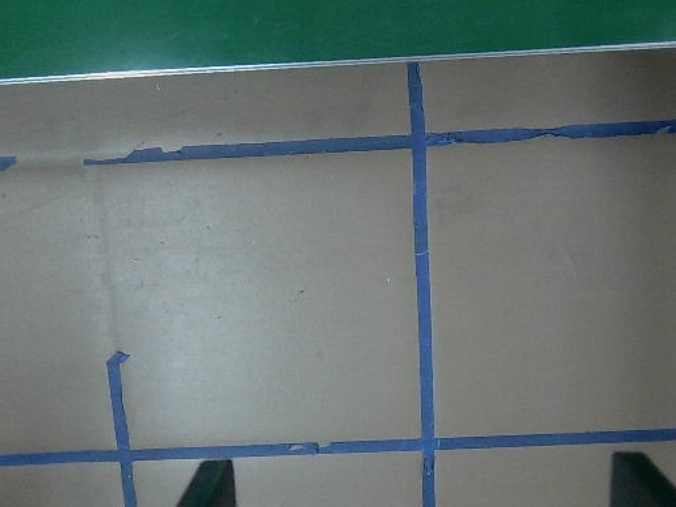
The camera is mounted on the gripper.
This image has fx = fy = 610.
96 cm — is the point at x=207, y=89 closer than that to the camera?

Yes.

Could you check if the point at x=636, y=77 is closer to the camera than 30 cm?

No.

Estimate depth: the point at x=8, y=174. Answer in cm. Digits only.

47.7

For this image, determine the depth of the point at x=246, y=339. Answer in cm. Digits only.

48.7

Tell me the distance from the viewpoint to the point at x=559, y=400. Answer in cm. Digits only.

47.6

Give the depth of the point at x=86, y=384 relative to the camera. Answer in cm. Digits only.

50.3

